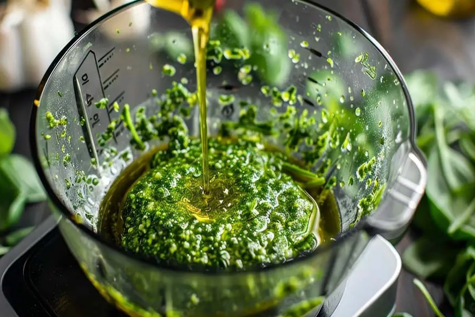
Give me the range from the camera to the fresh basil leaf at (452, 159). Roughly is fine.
0.54m from the camera.
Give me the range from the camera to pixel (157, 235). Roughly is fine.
0.43m from the camera.
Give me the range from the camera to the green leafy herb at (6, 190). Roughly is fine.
0.54m from the camera.
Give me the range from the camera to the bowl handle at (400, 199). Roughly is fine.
0.39m from the camera.
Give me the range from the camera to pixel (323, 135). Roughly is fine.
0.48m from the camera.
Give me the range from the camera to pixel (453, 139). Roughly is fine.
0.55m from the camera.
